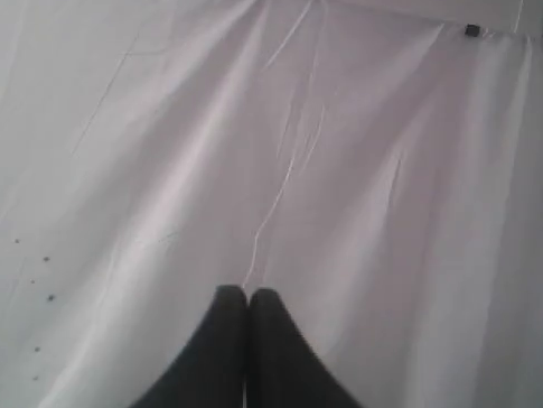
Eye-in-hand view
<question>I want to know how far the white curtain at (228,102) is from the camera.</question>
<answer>50.8cm</answer>
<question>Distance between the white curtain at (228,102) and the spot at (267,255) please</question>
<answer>14.6cm</answer>
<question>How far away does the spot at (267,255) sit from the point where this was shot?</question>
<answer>47.4cm</answer>
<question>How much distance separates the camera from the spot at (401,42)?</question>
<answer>52.3cm</answer>
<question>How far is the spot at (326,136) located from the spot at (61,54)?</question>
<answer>27.4cm</answer>
